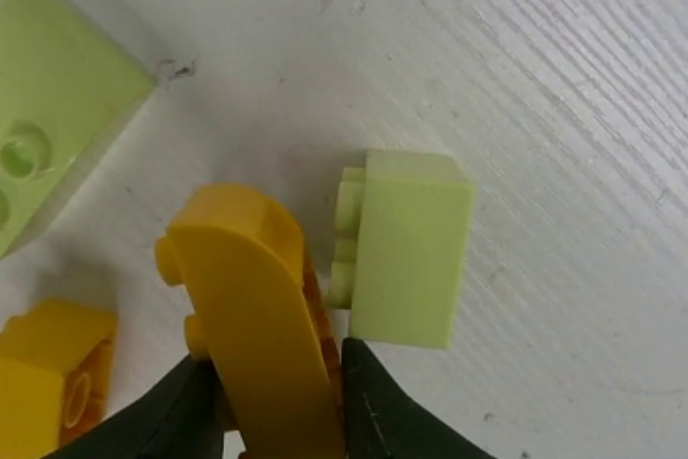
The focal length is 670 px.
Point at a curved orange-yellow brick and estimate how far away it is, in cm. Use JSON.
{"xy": [234, 246], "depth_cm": 10.8}
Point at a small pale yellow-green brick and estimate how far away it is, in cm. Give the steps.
Location: (407, 204)
Opposite edges: (344, 239), (463, 255)
Size in the image = sqrt((463 - 344)^2 + (255 - 239)^2) = 120 px
Physical size ≈ 2.2 cm
Distance from the camera = focal length * physical size / size in the image = 670 * 2.2 / 120 = 12.3 cm
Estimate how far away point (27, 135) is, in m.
0.131
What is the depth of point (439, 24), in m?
0.136
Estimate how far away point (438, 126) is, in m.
0.143
